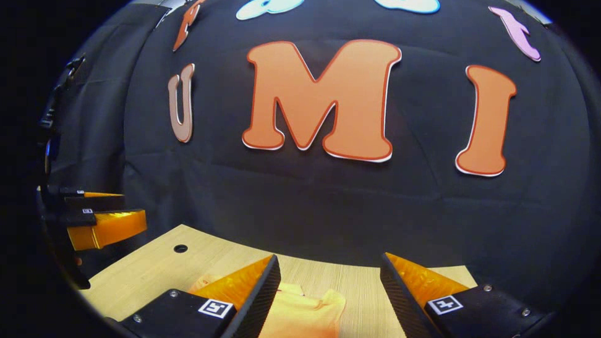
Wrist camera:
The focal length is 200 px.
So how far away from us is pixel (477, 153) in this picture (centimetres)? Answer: Pixel (477, 153) sits about 30.6 centimetres away.
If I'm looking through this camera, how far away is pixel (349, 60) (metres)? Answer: Estimated at 0.347 metres.
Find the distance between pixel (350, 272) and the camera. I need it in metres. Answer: Depth: 0.485 metres.
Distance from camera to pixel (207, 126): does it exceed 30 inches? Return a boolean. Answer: false
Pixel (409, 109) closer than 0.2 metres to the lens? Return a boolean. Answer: false
